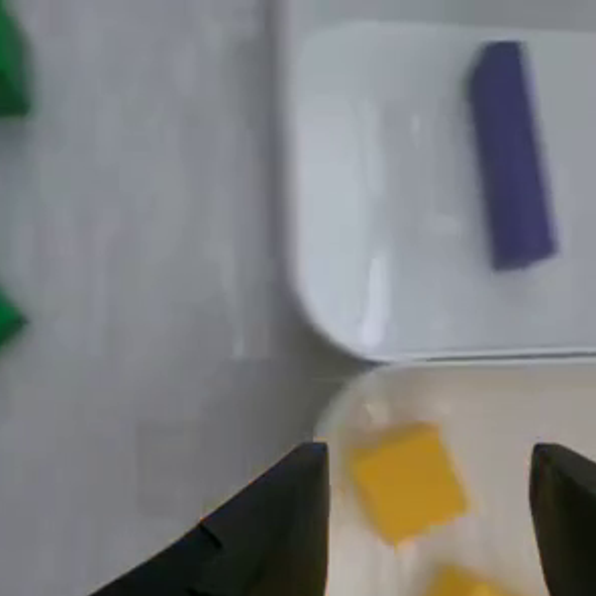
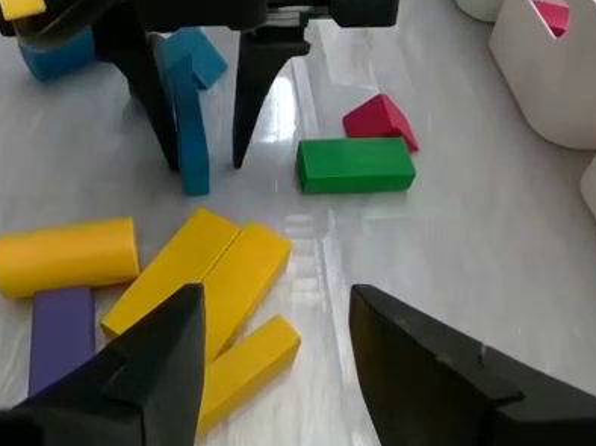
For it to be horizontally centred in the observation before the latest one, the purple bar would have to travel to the left.
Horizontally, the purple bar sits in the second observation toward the left.
